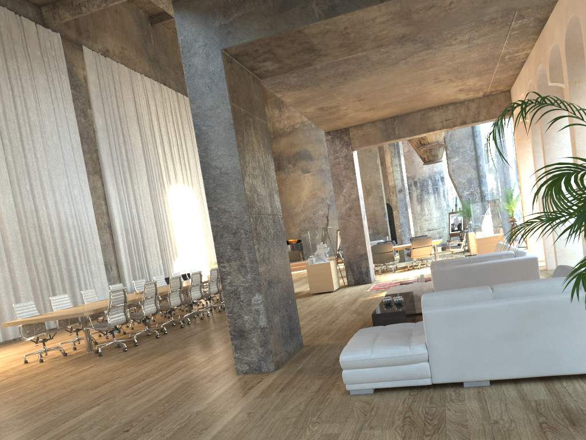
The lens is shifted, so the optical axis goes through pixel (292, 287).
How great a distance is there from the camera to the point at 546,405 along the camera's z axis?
3.20 metres

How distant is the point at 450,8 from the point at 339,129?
753cm

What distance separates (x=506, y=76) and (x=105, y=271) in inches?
487

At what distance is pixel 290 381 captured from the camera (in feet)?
15.5

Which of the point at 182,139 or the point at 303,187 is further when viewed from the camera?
the point at 303,187

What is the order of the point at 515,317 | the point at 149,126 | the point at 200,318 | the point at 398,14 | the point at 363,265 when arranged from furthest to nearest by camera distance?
the point at 149,126 > the point at 363,265 > the point at 200,318 > the point at 398,14 > the point at 515,317

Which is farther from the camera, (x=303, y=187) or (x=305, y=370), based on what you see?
(x=303, y=187)

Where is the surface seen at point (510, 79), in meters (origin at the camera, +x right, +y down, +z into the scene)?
(4.41, -4.22, 10.22)

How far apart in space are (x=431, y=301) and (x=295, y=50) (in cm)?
312

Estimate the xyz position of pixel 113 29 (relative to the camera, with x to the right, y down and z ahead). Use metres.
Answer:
(-6.55, -9.42, 18.35)

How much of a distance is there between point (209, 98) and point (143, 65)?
56.6ft

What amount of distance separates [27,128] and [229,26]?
10997 millimetres

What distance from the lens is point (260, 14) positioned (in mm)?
4805

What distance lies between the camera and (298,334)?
6.16 meters

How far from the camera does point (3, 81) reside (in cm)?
1301

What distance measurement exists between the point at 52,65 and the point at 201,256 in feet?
31.4

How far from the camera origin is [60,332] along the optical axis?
42.2ft

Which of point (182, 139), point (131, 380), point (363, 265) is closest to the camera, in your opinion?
point (131, 380)

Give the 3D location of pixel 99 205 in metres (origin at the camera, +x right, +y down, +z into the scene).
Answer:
(-6.27, -2.66, 16.29)

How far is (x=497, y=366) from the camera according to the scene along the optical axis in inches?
145

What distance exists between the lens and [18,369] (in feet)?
26.5

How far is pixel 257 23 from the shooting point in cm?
482

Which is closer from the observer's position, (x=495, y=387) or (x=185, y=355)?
(x=495, y=387)
